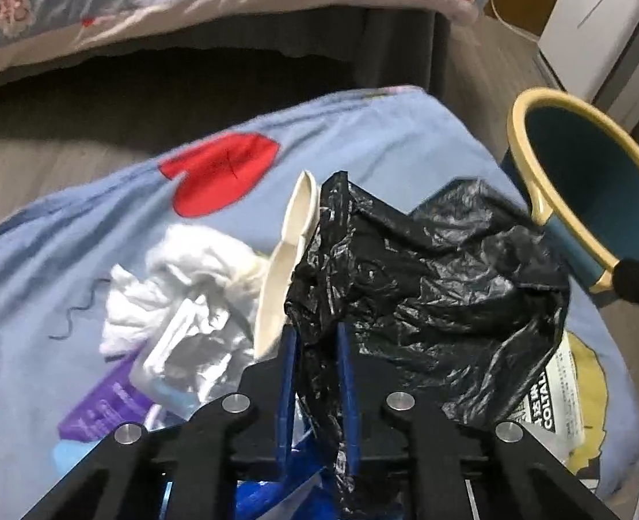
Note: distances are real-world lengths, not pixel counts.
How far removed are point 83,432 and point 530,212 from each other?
34.1 centimetres

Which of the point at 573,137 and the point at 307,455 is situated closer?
the point at 307,455

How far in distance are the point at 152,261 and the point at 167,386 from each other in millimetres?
75

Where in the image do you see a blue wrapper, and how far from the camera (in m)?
(285, 518), 0.138 m

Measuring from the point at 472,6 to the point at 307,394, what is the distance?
367mm

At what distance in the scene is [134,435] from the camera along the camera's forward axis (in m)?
0.06

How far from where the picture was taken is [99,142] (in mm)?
561

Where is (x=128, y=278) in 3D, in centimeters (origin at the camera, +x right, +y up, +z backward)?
(-11.6, -1.2, -19.3)

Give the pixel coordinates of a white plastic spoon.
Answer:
[288,259]

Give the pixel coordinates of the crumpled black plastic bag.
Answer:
(435,282)

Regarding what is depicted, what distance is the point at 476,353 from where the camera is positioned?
125 millimetres

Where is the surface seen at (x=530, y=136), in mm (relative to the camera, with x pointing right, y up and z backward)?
(248, 143, -344)

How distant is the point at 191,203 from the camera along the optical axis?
0.23 meters

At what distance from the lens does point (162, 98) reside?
0.62m

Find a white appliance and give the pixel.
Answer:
[608,11]

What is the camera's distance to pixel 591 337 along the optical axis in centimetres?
20.9

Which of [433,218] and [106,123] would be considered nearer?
[433,218]

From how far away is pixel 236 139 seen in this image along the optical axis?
25.3 centimetres

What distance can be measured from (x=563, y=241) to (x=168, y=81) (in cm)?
76.0

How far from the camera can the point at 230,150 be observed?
249mm

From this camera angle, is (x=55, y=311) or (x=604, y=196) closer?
(x=55, y=311)

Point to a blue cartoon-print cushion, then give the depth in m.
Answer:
(101, 224), 0.213 m

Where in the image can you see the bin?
[527,120]
